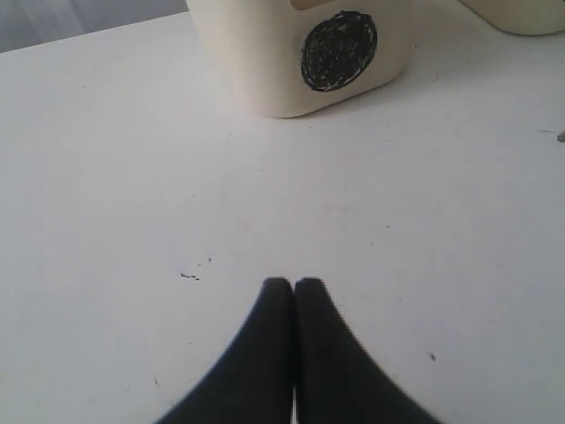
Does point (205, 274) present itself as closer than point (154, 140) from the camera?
Yes

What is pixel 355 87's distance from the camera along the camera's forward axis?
45.8cm

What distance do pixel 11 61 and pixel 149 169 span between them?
362 mm

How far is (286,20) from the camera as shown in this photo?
1.267ft

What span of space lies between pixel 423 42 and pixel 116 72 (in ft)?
1.100

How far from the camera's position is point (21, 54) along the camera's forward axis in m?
0.683

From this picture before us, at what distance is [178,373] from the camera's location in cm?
29.4

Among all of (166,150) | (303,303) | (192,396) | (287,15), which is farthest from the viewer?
(166,150)

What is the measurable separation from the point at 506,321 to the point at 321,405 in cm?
24.0

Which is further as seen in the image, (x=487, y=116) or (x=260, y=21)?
(x=487, y=116)

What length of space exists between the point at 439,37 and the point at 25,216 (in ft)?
1.359

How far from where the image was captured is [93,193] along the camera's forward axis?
434 millimetres

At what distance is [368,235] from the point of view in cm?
34.7

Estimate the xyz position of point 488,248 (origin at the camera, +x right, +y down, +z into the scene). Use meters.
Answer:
(0.123, 0.022, 0.321)

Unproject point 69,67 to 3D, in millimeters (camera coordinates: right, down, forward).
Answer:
(-252, -171, 627)

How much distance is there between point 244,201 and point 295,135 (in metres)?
0.087

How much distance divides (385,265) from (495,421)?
105 mm

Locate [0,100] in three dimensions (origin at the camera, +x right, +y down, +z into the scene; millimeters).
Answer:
(-312, -124, 592)

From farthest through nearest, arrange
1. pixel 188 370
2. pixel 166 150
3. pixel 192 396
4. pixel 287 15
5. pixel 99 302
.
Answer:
pixel 166 150, pixel 287 15, pixel 99 302, pixel 188 370, pixel 192 396

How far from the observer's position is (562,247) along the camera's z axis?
313 mm

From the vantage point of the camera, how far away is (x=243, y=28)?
0.392 m

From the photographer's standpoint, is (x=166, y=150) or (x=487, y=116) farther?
(x=166, y=150)

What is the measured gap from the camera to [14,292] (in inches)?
14.36
